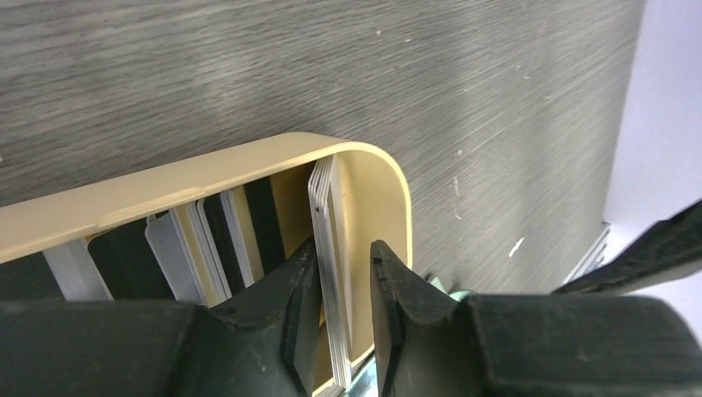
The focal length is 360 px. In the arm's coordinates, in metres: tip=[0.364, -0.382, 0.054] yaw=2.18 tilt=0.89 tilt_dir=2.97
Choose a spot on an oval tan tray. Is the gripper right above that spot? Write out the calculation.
Oval tan tray: pixel (52, 219)
Where the gripper would land: (299, 222)
Error right in the picture ~ -0.090 m
Error up in the picture ~ 0.031 m
Picture right, in the arm's axes = (cos(yaw), sin(yaw)) = (cos(2.18), sin(2.18)) = (-0.572, 0.820)
Picture up, in the arm's axes = (-sin(yaw), cos(yaw)) = (-0.820, -0.572)
Move = error right * picture right + error up * picture up = -0.090 * (-0.572, 0.820) + 0.031 * (-0.820, -0.572) = (0.026, -0.092) m
New position = tip + move = (0.364, -0.382) + (0.026, -0.092) = (0.390, -0.474) m
Length of the move = sqrt(0.026**2 + (-0.092)**2) = 0.096 m
Lined up (within 0.02 m)? 0.096 >= 0.02, so no
